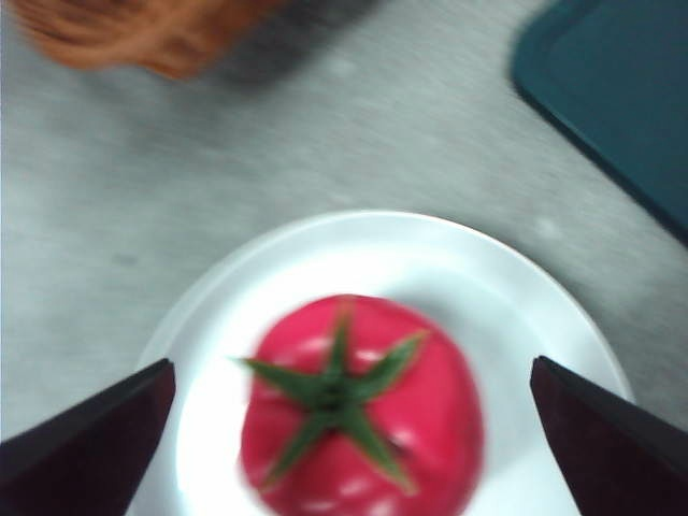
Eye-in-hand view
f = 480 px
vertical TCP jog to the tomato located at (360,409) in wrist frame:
Down by 1.3cm.
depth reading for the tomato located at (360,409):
13.0cm.
